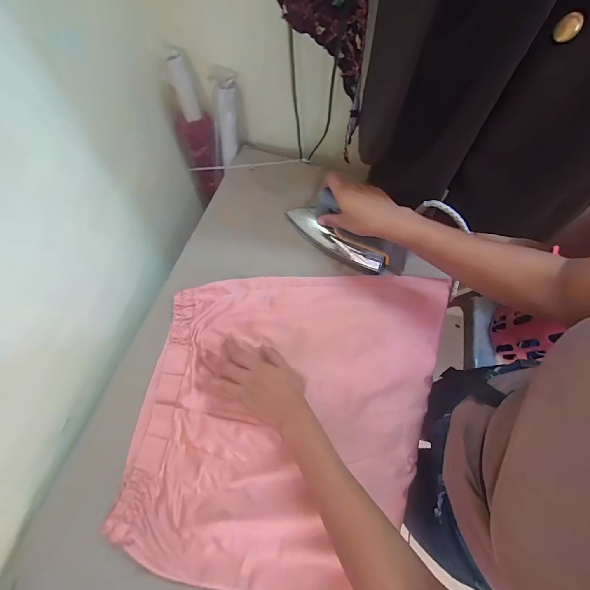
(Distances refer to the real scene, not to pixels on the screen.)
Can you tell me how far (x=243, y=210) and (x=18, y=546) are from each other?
1.981 feet

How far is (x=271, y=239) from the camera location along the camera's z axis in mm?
530

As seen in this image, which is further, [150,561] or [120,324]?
[120,324]

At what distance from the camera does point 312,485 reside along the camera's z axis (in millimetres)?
329

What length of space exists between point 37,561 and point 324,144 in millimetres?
834

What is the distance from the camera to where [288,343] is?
18.16 inches

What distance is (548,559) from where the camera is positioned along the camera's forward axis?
164 millimetres

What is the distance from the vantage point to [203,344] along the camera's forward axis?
46.3 centimetres

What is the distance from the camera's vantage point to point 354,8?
12.91 inches

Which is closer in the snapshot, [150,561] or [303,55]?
[150,561]

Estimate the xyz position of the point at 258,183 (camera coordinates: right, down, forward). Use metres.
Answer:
(-0.071, -0.218, 0.567)

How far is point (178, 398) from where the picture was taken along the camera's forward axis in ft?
1.444

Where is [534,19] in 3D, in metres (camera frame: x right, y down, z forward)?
(0.195, -0.223, 0.234)

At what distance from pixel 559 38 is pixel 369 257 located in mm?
323

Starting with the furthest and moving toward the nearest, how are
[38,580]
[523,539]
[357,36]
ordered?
[38,580], [357,36], [523,539]

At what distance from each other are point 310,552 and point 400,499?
0.139m

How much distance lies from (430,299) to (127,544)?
549 mm

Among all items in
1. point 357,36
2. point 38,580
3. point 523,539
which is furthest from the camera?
point 38,580

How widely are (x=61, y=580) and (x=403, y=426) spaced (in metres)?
0.536

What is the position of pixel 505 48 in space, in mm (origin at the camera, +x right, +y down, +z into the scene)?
(187, -219, 256)

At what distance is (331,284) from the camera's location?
49.7 centimetres

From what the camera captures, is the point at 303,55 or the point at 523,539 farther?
the point at 303,55

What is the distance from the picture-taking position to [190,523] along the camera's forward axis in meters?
0.384
